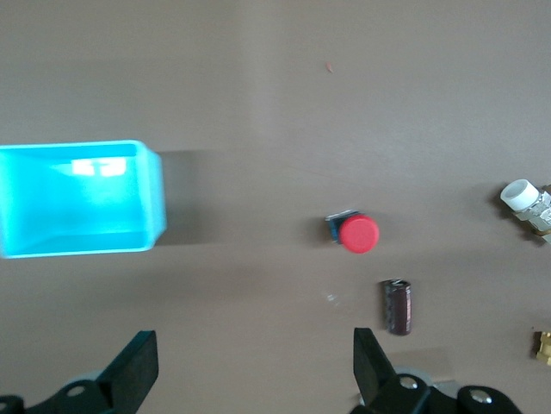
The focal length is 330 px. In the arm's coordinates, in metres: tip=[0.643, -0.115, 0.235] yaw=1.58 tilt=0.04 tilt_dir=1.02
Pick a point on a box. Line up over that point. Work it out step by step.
Box: pixel (77, 198)
Spot straight below the gripper: (263, 240)
Gap right in the picture ≈ -0.217 m
Gap up in the picture ≈ 0.056 m
Picture right, in the arm's axes = (cos(yaw), sin(yaw)) = (cos(1.58), sin(1.58)) = (-0.009, 1.000)
Picture up, in the arm's axes = (-sin(yaw), cos(yaw)) = (-1.000, -0.009)
Move = gap right · picture right + gap up · picture up = -0.217 · (-0.009, 1.000) + 0.056 · (-1.000, -0.009) = (-0.054, -0.218) m
Goal = tip + move = (0.643, -0.115) + (-0.054, -0.218) = (0.589, -0.333) m
Distance to move = √((-0.054)² + (-0.218)²) = 0.225 m
Lined up before moving (within 0.02 m)? 0.225 ≥ 0.02, so no
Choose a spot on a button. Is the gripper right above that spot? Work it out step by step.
Button: pixel (356, 233)
Spot straight below the gripper: (263, 240)
Gap right in the picture ≈ 0.093 m
Gap up in the picture ≈ 0.020 m
Picture right, in the arm's axes = (cos(yaw), sin(yaw)) = (cos(1.58), sin(1.58)) = (-0.009, 1.000)
Picture up, in the arm's axes = (-sin(yaw), cos(yaw)) = (-1.000, -0.009)
Move = gap right · picture right + gap up · picture up = 0.093 · (-0.009, 1.000) + 0.020 · (-1.000, -0.009) = (-0.021, 0.093) m
Goal = tip + move = (0.643, -0.115) + (-0.021, 0.093) = (0.622, -0.022) m
Distance to move = √((-0.021)² + 0.093²) = 0.095 m
Lined up (within 0.02 m)? 0.095 ≥ 0.02, so no
